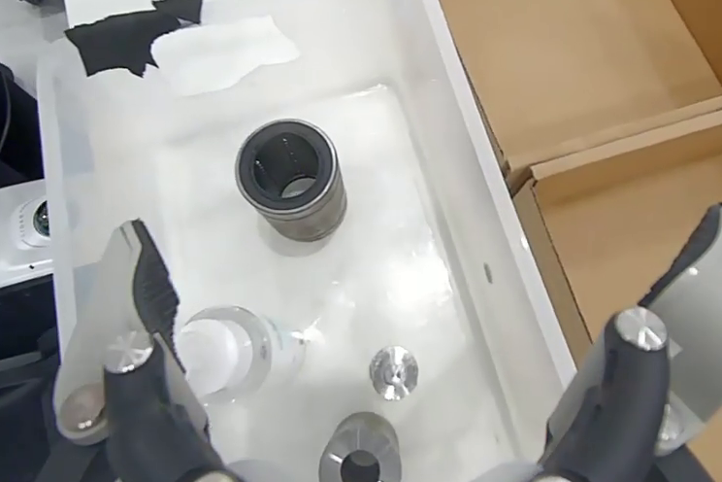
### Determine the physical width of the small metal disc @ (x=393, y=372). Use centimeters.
2.8

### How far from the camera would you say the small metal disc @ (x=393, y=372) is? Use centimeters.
26.9

